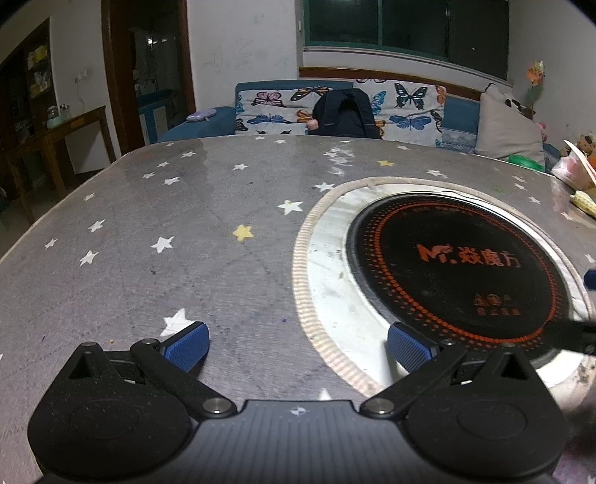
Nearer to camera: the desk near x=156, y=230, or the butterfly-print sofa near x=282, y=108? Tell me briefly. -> The desk is the nearer one.
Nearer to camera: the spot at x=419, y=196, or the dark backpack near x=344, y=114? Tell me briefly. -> The spot at x=419, y=196 is the nearer one.
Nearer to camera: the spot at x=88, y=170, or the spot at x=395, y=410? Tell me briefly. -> The spot at x=395, y=410 is the nearer one.
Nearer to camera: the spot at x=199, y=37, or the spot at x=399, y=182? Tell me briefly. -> The spot at x=399, y=182 is the nearer one.
